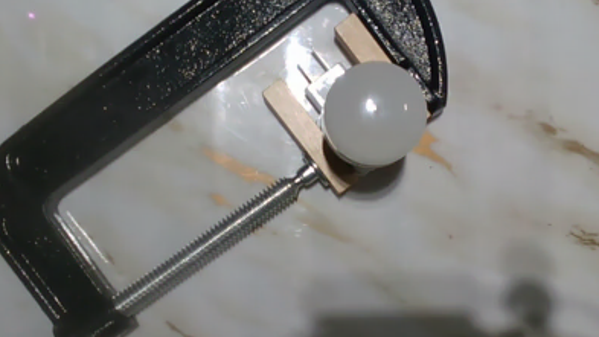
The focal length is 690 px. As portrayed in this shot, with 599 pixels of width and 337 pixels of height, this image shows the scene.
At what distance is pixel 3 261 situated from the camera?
1.391ft

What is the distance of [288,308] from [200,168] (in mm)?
102

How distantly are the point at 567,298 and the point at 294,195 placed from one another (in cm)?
17.9

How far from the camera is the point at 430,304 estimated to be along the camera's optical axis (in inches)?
16.58

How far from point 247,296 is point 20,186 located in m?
0.150

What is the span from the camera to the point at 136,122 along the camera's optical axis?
0.414 metres

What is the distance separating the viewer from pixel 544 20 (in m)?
0.425

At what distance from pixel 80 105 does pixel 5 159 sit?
0.178 feet

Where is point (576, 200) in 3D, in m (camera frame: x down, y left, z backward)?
(0.020, -0.170, -0.422)

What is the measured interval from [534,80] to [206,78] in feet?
0.653

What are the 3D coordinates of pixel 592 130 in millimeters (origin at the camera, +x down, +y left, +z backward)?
(-23, -179, -423)

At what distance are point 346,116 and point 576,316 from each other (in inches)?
8.48

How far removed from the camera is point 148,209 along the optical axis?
1.393 feet

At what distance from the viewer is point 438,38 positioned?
40.9 centimetres

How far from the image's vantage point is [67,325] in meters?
0.404

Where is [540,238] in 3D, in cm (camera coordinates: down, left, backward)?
(4.3, -14.8, -42.2)

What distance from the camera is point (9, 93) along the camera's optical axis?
42.7cm

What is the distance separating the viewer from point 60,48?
0.427 metres
